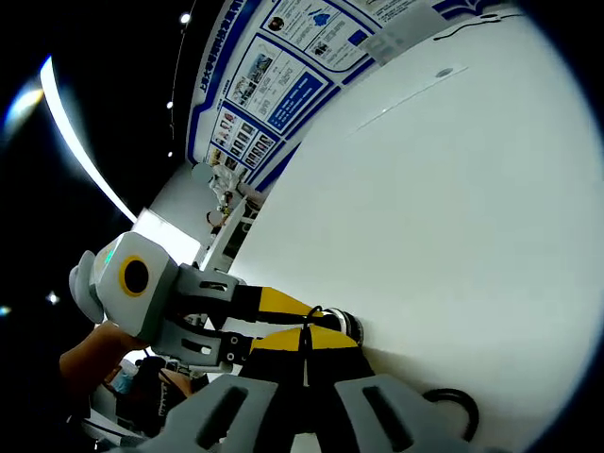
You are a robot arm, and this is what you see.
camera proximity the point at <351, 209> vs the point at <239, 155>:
point at <351, 209>
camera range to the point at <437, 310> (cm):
9
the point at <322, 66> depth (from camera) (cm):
151
